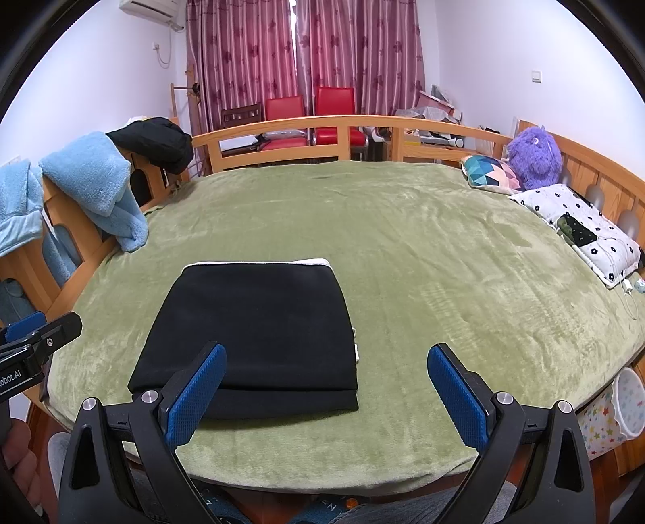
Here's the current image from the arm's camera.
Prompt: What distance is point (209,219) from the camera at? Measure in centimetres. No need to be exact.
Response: approx. 76 cm

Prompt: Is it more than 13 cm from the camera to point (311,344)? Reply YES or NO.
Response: YES

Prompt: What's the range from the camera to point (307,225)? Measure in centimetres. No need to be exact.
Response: approx. 68 cm

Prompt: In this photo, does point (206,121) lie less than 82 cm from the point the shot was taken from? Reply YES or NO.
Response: NO

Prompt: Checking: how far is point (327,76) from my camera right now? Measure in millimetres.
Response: approx. 1841 mm

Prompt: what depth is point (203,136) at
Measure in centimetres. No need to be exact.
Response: approx. 101 cm

